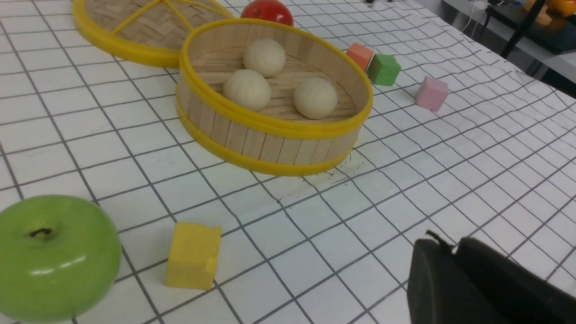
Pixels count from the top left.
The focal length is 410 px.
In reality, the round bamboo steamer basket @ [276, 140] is 7.6 inches wide.
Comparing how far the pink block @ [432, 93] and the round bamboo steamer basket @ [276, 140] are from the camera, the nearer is the round bamboo steamer basket.
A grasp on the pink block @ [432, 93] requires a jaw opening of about 1.6 inches.
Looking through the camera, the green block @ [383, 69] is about 24.2 inches away.
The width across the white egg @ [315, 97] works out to 1.9 inches.
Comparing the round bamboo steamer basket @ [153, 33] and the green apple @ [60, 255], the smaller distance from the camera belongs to the green apple.
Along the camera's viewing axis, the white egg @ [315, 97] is 17.9 inches out.
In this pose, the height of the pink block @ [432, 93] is 1.6 inches.
